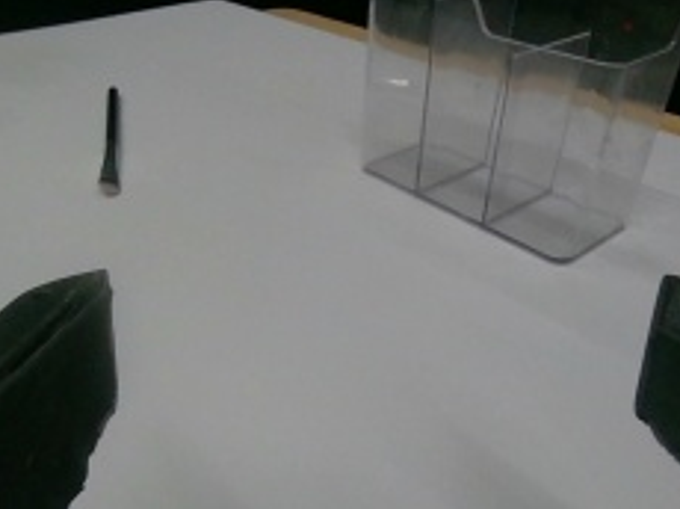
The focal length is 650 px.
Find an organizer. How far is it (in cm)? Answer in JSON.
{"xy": [524, 60], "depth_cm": 25.0}
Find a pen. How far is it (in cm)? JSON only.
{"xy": [110, 181], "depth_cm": 32.9}
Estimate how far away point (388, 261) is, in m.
0.277
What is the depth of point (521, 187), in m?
0.275
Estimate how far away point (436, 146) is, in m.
0.303
